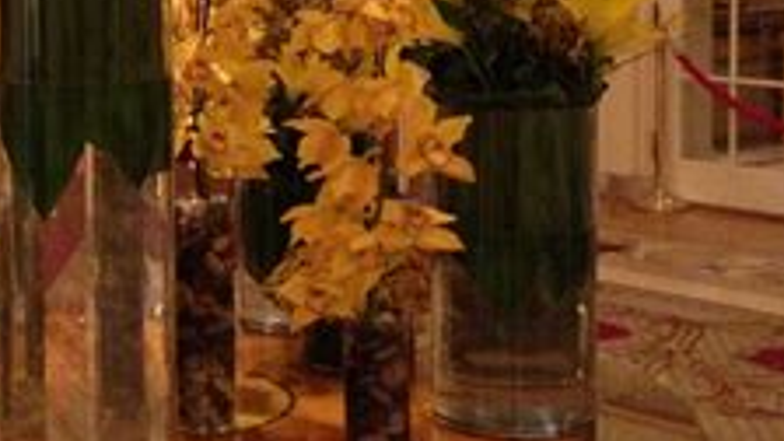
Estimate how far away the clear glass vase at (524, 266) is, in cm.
218.9
